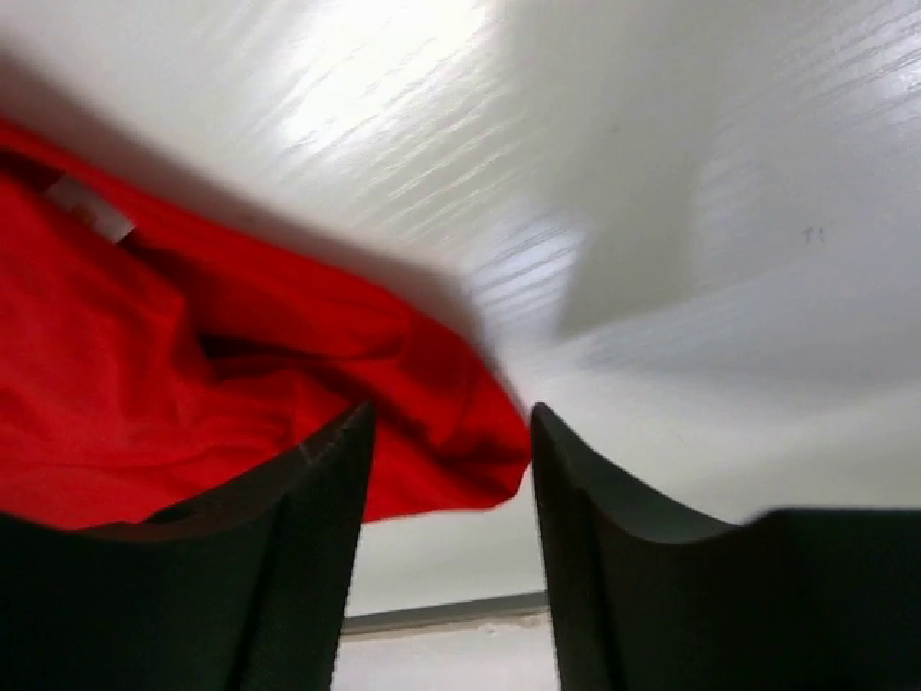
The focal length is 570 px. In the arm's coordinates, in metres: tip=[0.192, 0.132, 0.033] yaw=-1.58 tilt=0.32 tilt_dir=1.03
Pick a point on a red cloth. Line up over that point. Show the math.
Red cloth: at (177, 353)
Going straight down, the gripper lands at: (475, 357)
Offset right in the picture ≈ -0.090 m
Offset up in the picture ≈ -0.005 m
Picture right, in the arm's axes = (cos(yaw), sin(yaw)) = (cos(-1.58), sin(-1.58)) = (-0.009, -1.000)
Picture up, in the arm's axes = (-sin(yaw), cos(yaw)) = (1.000, -0.009)
Move = offset right × picture right + offset up × picture up = -0.090 × (-0.009, -1.000) + (-0.005) × (1.000, -0.009) = (-0.004, 0.090) m
New position = tip + move = (0.192, 0.132) + (-0.004, 0.090) = (0.188, 0.222) m
Distance to move = √((-0.004)² + 0.090²) = 0.090 m
Lined up to begin with (within 0.02 m)? 0.090 ≥ 0.02, so no
